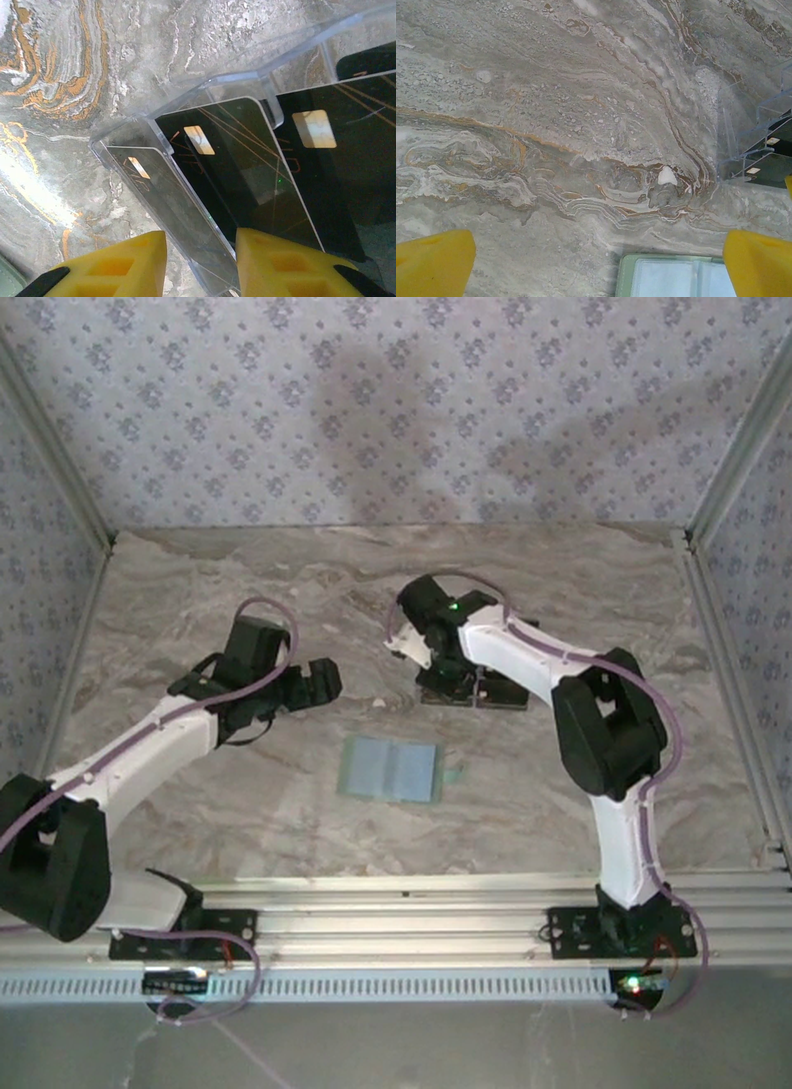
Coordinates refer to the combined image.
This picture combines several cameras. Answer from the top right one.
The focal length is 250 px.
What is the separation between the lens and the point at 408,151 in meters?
0.169

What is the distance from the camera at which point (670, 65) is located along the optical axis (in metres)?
0.255

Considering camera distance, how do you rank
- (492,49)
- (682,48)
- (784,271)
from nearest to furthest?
1. (784,271)
2. (492,49)
3. (682,48)

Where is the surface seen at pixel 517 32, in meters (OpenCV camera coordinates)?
(-0.063, -0.096, 0.205)

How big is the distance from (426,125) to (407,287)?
5.56 inches

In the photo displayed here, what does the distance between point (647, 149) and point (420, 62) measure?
0.635ft

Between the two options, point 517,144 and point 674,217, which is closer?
point 517,144

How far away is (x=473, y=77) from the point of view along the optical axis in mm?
189

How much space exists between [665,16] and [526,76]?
0.541 ft

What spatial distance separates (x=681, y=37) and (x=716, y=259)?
0.757 ft

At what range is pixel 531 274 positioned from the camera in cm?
18.5

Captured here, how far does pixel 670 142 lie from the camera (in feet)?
0.795

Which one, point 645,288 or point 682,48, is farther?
point 682,48

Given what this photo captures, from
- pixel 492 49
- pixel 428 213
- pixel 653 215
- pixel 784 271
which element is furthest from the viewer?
pixel 653 215

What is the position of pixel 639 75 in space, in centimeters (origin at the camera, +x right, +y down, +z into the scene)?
(4.3, -7.0, 24.0)

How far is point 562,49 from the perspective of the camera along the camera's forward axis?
0.713 ft

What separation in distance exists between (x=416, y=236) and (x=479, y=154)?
0.067 m

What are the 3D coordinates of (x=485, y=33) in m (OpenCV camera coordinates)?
(-0.086, -0.091, 0.197)

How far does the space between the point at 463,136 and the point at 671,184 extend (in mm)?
182

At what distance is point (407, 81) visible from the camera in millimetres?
174

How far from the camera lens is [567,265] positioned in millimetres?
194

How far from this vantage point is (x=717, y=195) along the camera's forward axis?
25.4 centimetres
